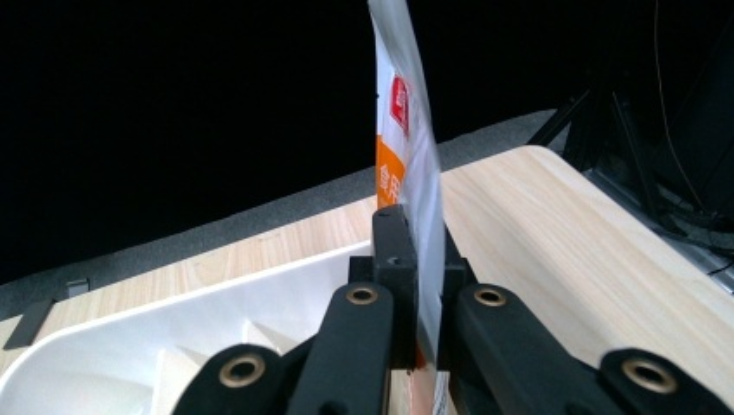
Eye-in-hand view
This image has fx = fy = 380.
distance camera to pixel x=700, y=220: 1024 mm
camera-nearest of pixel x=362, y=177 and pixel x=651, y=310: Pixel x=651, y=310
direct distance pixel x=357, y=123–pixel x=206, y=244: 537 mm
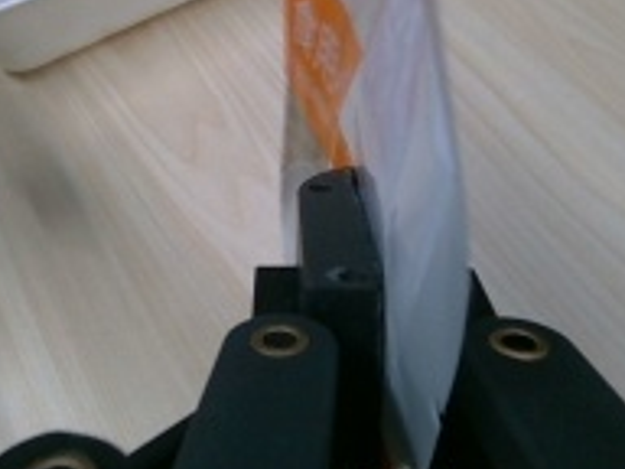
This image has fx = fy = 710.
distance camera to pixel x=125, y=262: 292 mm
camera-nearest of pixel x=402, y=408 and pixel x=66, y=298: Pixel x=402, y=408
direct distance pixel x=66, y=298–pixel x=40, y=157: 74 mm
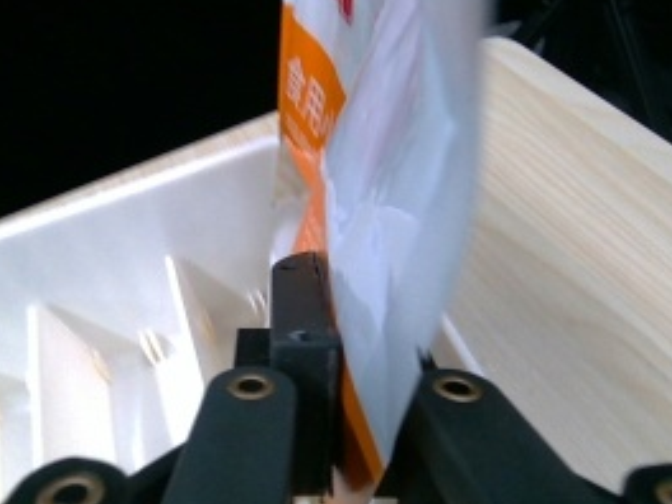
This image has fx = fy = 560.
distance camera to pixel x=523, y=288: 260 mm
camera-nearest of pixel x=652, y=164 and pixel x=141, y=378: Pixel x=141, y=378
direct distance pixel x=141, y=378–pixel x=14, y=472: 62 mm
